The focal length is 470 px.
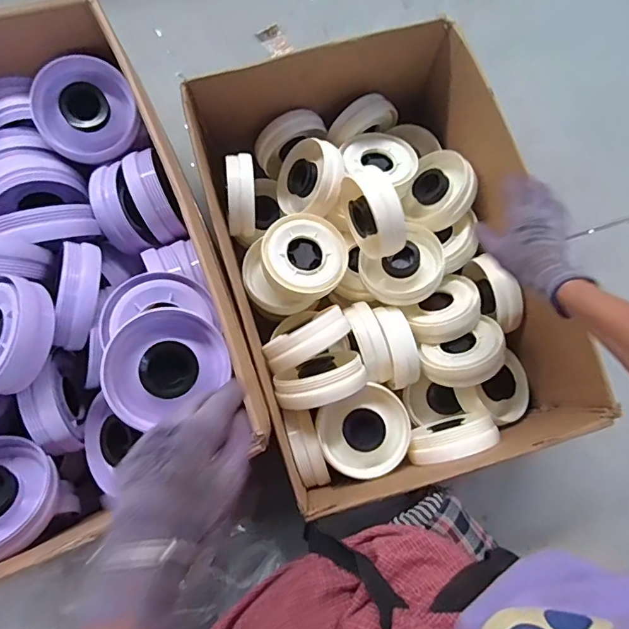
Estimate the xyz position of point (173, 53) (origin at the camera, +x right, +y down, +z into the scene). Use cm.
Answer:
(-29.2, -54.3, 97.7)

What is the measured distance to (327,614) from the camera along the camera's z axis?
422 millimetres

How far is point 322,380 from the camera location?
675mm

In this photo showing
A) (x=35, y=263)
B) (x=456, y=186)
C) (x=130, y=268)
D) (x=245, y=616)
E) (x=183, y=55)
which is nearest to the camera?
(x=245, y=616)

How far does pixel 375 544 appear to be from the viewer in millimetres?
456

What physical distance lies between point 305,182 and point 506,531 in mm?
682

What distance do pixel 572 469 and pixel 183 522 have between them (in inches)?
30.88

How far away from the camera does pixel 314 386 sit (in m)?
0.67

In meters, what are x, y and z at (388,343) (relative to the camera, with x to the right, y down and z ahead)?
(0.111, 0.043, 0.707)

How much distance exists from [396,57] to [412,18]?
1.065 feet

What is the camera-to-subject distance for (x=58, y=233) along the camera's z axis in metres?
0.59

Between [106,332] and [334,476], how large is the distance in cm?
37.4

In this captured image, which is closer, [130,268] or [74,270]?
[74,270]

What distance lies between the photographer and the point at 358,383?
0.68m

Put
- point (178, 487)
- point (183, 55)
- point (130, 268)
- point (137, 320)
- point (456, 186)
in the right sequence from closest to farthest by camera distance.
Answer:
point (178, 487), point (137, 320), point (130, 268), point (456, 186), point (183, 55)

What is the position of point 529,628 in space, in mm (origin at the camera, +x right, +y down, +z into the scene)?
(115, 168, 256)

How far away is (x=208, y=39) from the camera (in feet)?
3.17

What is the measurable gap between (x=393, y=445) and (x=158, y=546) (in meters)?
0.47

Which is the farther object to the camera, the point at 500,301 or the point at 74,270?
the point at 500,301

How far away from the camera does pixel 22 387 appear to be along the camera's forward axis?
540mm

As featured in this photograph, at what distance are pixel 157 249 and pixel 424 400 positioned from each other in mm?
484

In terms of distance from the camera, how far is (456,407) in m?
0.77

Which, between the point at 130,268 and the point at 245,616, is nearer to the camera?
the point at 245,616
